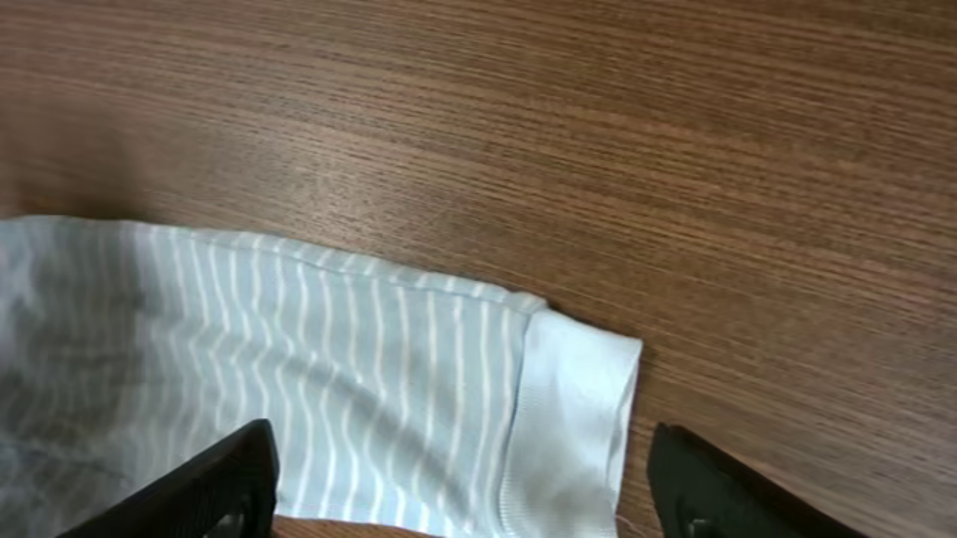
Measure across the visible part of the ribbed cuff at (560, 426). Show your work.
Real size: about 3.6 cm
Edge pixels: (513, 420), (625, 435)
Size in the image = sqrt((625 - 513)^2 + (435 - 420)^2) = 113 px
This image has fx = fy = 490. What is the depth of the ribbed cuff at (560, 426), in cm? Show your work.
Depth = focal length * real size / size in the image = 490 * 3.6 / 113 = 15.6 cm
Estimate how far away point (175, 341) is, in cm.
19.8
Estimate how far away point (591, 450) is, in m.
0.156
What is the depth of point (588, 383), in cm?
15.5
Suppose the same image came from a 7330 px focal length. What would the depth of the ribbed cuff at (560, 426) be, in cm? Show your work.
Depth = focal length * real size / size in the image = 7330 * 3.6 / 113 = 233.5 cm
